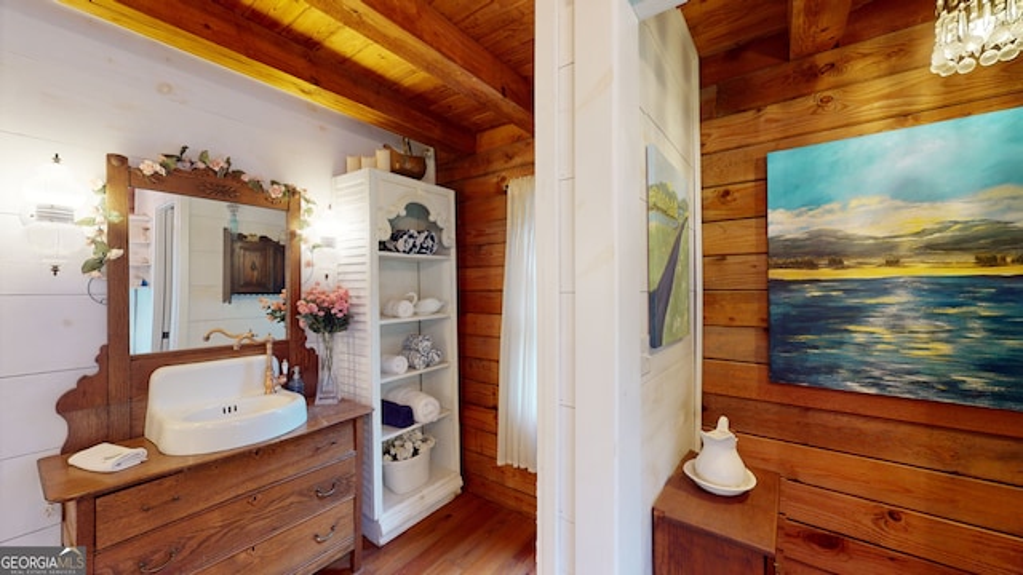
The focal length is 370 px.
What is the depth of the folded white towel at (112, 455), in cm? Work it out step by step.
Endpoints: (67, 459), (147, 459)
Physical span ≈ 27.2 cm
Span in the image = 147 - 67 = 80 px
Distance = focal length × physical span / span in the image = 370 × 27.2 / 80 = 125.8 cm
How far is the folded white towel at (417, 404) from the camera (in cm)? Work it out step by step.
Endpoints: (395, 388), (437, 418)
Physical span ≈ 31.5 cm
Span in the image = √((437 - 395)² + (418 - 388)²) = 52 px
Distance = focal length × physical span / span in the image = 370 × 31.5 / 52 = 224.1 cm
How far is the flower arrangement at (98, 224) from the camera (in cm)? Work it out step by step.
Endpoints: (96, 186), (102, 277)
Physical span ≈ 34.9 cm
Span in the image = √((102 - 96)² + (277 - 186)²) = 91 px
Distance = focal length × physical span / span in the image = 370 × 34.9 / 91 = 141.9 cm
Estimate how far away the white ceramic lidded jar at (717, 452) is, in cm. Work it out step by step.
Endpoints: (718, 418), (740, 486)
Physical span ≈ 23.0 cm
Span in the image = √((740 - 718)² + (486 - 418)²) = 71 px
Distance = focal length × physical span / span in the image = 370 × 23.0 / 71 = 119.9 cm
